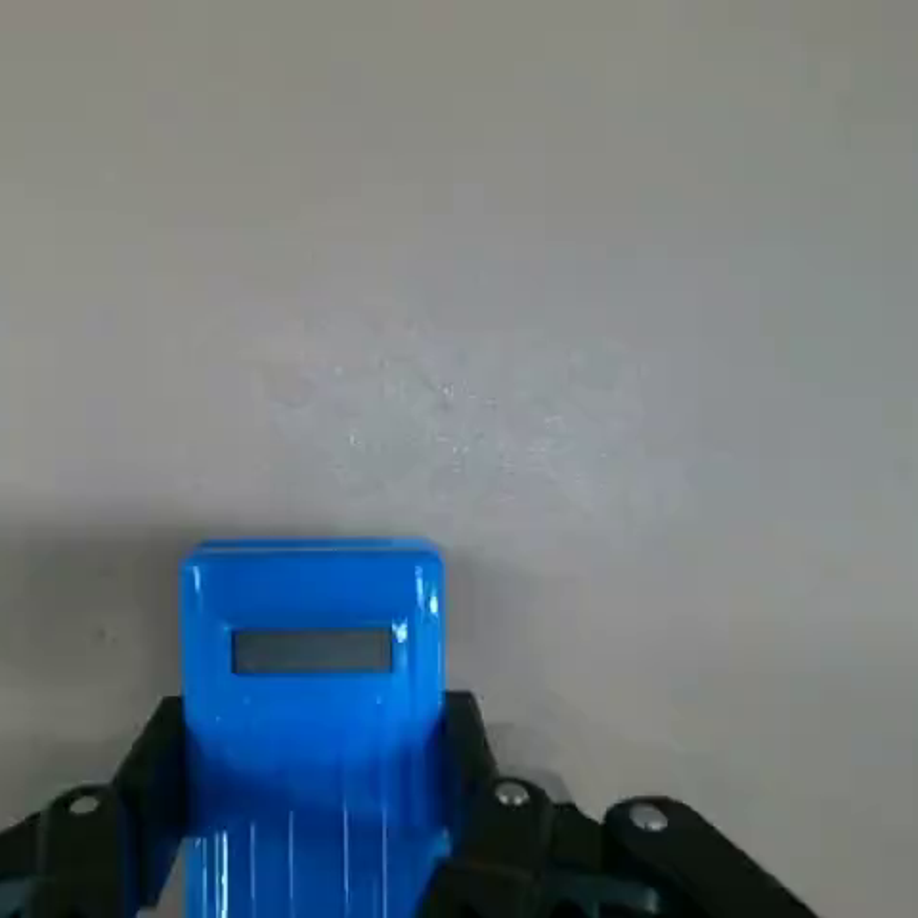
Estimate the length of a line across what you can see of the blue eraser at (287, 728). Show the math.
True size ≈ 4.6 cm
Edges: (187, 729), (434, 727)
Size in the image = √((434 - 187)² + (729 - 727)²) = 247 px
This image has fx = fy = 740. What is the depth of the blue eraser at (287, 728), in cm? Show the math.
Depth = focal length × true size / size in the image = 740 × 4.6 / 247 = 13.8 cm
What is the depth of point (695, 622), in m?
0.17
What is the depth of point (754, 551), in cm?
17.6
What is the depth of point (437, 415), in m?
0.17
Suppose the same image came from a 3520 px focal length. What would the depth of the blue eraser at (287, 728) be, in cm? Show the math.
Depth = focal length × true size / size in the image = 3520 × 4.6 / 247 = 65.6 cm
